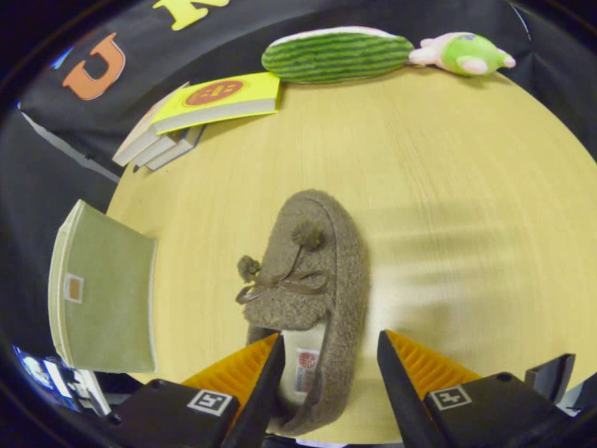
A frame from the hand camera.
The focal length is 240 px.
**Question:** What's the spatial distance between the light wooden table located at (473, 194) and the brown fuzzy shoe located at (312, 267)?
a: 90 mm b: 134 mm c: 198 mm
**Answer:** c

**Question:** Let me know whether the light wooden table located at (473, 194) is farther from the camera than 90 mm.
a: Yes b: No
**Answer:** a

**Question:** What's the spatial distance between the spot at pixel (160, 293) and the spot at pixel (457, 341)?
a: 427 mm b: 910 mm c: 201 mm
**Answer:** a

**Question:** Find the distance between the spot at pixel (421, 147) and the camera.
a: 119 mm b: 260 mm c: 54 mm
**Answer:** b

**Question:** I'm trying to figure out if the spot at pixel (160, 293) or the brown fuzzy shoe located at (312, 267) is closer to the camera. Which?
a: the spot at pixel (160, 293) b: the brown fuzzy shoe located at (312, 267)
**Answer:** b

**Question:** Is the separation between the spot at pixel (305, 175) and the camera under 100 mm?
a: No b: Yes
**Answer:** a

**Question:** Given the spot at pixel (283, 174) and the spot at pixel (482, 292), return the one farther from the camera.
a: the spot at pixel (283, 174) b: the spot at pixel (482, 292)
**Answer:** a

